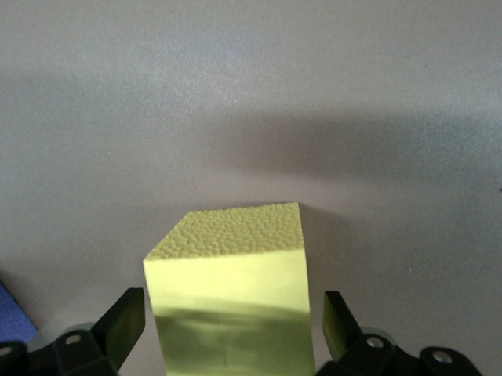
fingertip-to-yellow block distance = 6.3 centimeters
